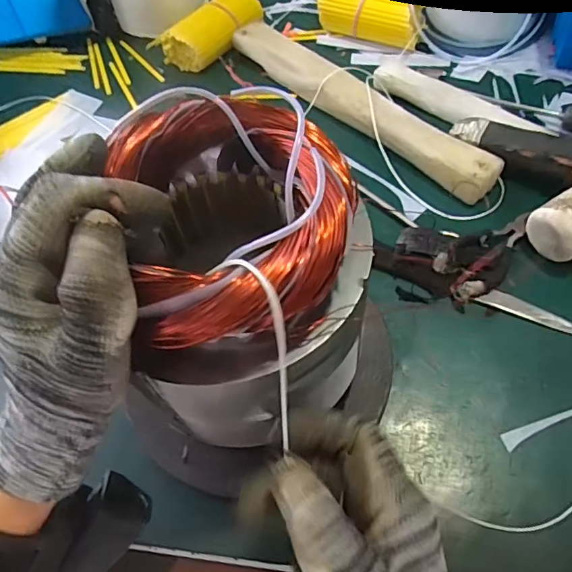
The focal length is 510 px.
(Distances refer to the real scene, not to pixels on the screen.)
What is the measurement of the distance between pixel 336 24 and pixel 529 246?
1.151 feet

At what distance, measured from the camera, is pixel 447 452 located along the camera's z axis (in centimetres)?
34.8

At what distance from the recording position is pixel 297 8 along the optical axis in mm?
640

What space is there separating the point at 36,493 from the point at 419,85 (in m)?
0.49

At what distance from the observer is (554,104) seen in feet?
1.69

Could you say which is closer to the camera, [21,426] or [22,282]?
[22,282]

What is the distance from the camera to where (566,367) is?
372 millimetres

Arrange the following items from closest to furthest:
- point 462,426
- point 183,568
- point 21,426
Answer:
point 21,426 < point 462,426 < point 183,568

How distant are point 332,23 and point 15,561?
0.59 meters

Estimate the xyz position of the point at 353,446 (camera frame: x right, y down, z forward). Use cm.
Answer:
(3.1, 7.3, 23.3)

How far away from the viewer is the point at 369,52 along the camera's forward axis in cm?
58.2

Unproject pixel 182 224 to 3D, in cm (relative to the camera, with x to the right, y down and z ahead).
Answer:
(-6.2, -3.7, 30.8)

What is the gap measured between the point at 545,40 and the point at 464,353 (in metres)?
0.39

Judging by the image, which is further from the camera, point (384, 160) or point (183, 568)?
point (183, 568)

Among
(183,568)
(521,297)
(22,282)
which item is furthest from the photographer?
(183,568)

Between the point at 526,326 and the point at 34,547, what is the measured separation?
0.35 meters

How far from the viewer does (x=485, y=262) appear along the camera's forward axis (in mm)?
403

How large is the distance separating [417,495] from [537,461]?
168 millimetres

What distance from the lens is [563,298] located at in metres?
0.40

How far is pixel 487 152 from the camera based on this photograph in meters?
0.45

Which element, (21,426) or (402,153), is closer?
(21,426)

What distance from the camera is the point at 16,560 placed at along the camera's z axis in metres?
0.23

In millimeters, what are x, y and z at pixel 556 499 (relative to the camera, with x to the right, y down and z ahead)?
(170, 135, 323)
